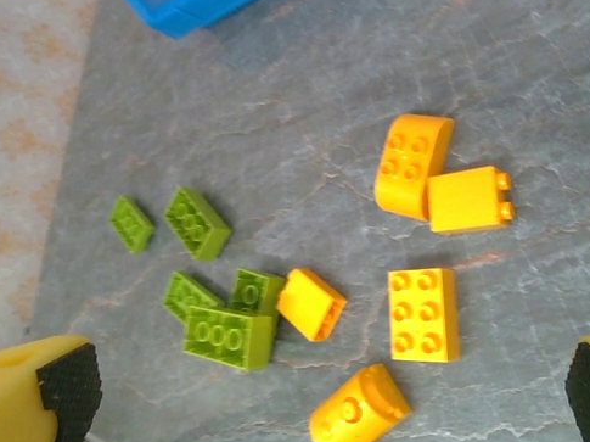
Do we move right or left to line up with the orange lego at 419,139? Right
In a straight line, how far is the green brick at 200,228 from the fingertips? 310 mm
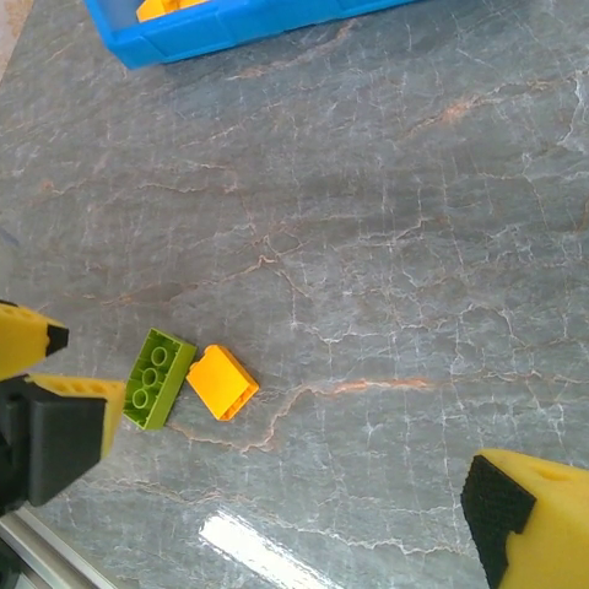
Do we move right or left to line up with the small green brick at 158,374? Left
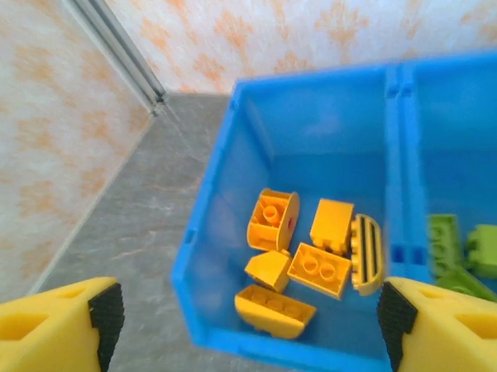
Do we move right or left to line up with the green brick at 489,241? Right
